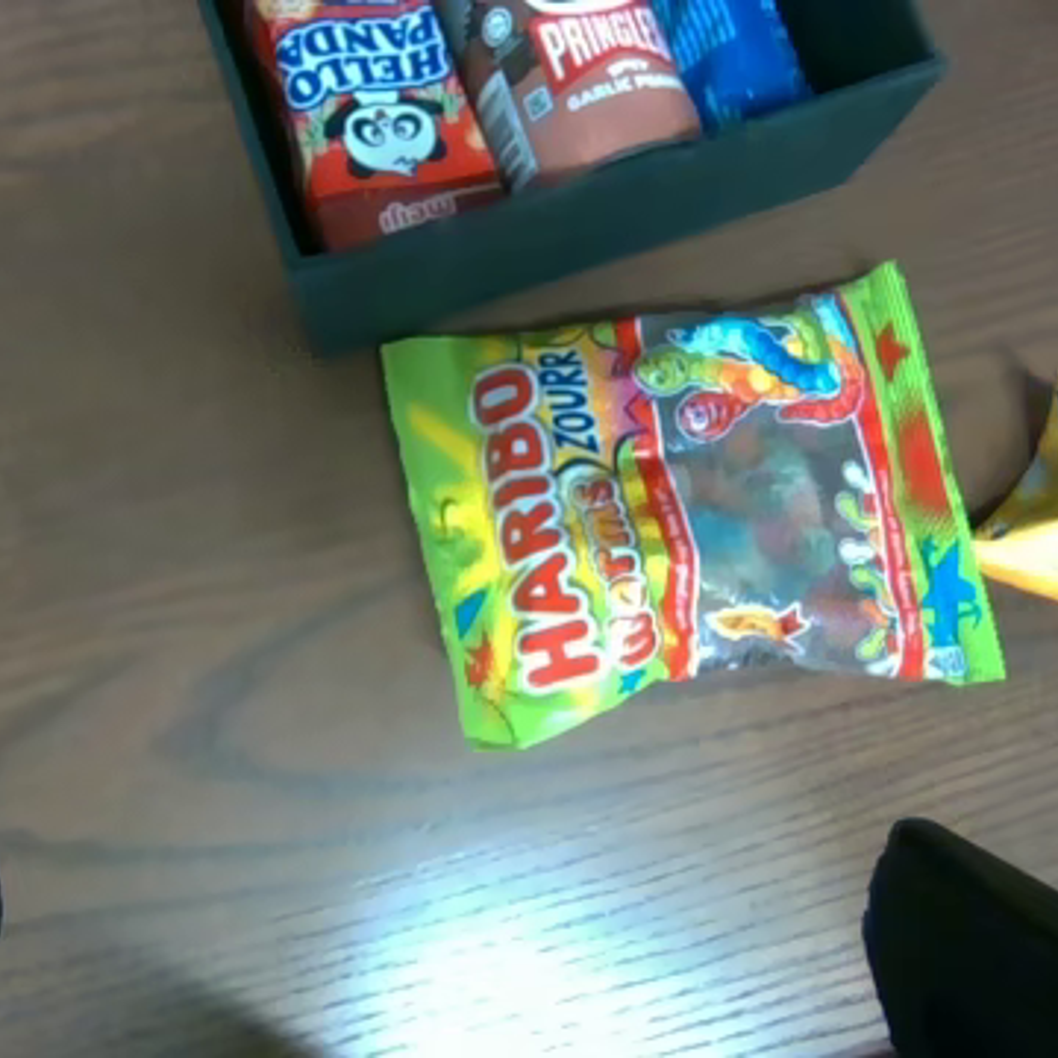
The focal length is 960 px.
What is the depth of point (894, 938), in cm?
9.1
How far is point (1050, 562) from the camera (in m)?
0.31
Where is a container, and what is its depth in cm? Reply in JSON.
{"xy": [595, 242], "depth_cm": 31.8}
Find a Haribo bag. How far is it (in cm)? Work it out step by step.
Position in the image: (697, 515)
Opposite edges: (425, 552), (954, 470)
Apparent span = √((954 - 425)² + (552 - 470)²) = 535 px
Physical span ≈ 17.6 cm
Distance from the camera = focal length × physical span / apparent span = 960 × 17.6 / 535 = 31.6 cm
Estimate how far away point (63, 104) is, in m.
0.35
